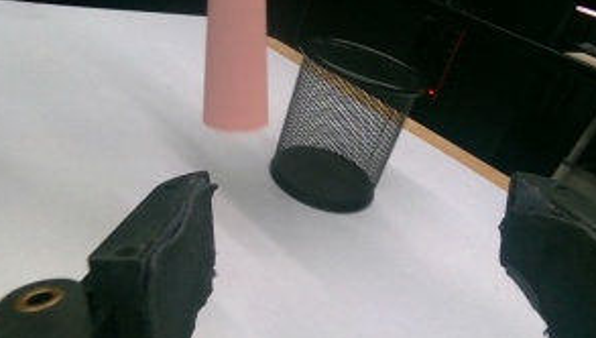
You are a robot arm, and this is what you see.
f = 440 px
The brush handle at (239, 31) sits 16.2 cm from the camera.
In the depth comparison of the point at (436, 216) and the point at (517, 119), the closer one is the point at (436, 216).
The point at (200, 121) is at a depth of 37.2 cm.
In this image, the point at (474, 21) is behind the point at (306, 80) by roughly 86.6 cm.
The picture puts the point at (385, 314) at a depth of 23.9 cm.
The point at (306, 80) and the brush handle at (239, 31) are 12.7 cm apart.
